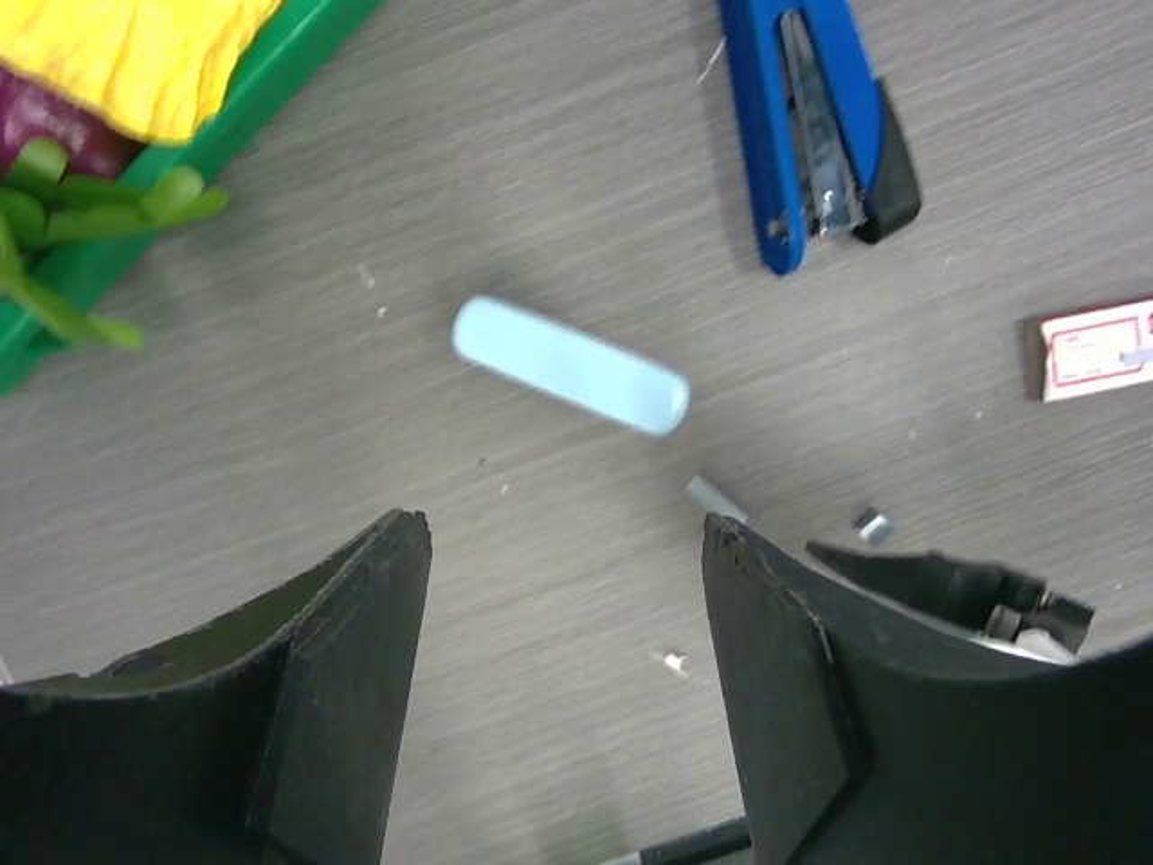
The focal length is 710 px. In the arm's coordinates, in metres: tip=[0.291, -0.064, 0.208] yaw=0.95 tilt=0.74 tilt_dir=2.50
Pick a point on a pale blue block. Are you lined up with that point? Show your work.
Pale blue block: at (570, 366)
Where the gripper would land if it went straight down: (557, 419)
Error right in the picture ≈ 0.004 m
Error up in the picture ≈ 0.027 m
Picture right, in the arm's axes = (cos(yaw), sin(yaw)) = (cos(0.95), sin(0.95)) = (0.582, 0.813)
Picture up, in the arm's axes = (-sin(yaw), cos(yaw)) = (-0.813, 0.582)
Move = error right × picture right + error up × picture up = 0.004 × (0.582, 0.813) + 0.027 × (-0.813, 0.582) = (-0.020, 0.019) m
Goal = tip + move = (0.291, -0.064) + (-0.020, 0.019) = (0.271, -0.045) m
Distance to move = √((-0.020)² + 0.019²) = 0.028 m
Lined up (within 0.02 m)? 0.028 ≥ 0.02, so no
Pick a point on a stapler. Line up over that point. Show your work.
Stapler: at (817, 134)
Where the gripper would land if it went straight down: (557, 419)
Error right in the picture ≈ 0.111 m
Error up in the picture ≈ 0.126 m
Picture right, in the arm's axes = (cos(yaw), sin(yaw)) = (cos(0.95), sin(0.95)) = (0.582, 0.813)
Picture up, in the arm's axes = (-sin(yaw), cos(yaw)) = (-0.813, 0.582)
Move = error right × picture right + error up × picture up = 0.111 × (0.582, 0.813) + 0.126 × (-0.813, 0.582) = (-0.038, 0.164) m
Goal = tip + move = (0.291, -0.064) + (-0.038, 0.164) = (0.253, 0.100) m
Distance to move = √((-0.038)² + 0.164²) = 0.168 m
Lined up before the move (within 0.02 m)? 0.168 ≥ 0.02, so no
